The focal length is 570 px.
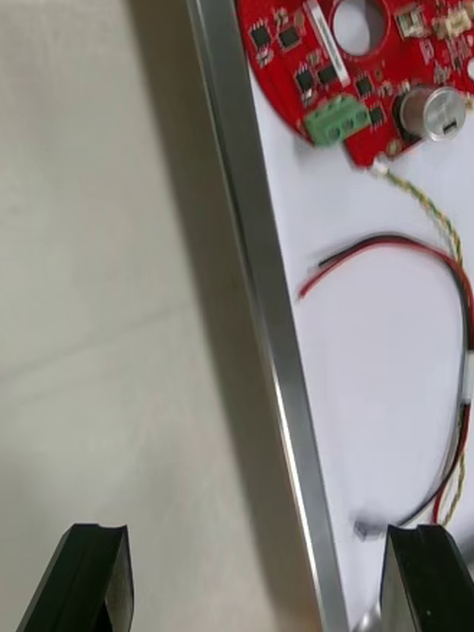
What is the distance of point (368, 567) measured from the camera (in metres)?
0.263

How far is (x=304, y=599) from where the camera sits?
24.9 cm

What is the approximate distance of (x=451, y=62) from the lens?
196mm

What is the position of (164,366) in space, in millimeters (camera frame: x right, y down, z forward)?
(-23, 16, 184)

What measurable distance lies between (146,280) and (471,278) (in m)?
0.143

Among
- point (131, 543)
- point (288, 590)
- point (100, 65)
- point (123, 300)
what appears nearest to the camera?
point (100, 65)

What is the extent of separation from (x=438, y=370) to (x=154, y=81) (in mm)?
168

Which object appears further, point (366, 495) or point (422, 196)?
point (366, 495)

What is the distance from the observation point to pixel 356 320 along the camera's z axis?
0.214m

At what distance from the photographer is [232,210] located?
0.163 metres

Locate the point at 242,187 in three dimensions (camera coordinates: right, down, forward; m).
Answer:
(0.002, -0.037, 0.160)

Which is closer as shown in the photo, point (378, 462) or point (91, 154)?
point (91, 154)

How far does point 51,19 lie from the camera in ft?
0.453

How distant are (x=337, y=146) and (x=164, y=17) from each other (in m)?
0.070

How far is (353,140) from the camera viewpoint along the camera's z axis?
187mm

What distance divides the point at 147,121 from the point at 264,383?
0.098 meters

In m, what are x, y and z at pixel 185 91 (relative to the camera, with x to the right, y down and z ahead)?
(-0.015, -0.064, 0.159)

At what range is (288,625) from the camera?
25.0cm

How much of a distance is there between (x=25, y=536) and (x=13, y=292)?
0.251 feet

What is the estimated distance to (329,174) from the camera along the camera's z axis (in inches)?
7.45

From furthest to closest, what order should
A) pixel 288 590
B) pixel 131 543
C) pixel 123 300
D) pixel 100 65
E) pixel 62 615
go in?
pixel 288 590
pixel 131 543
pixel 123 300
pixel 100 65
pixel 62 615

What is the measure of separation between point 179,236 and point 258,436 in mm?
82

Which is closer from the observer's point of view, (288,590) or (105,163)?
(105,163)
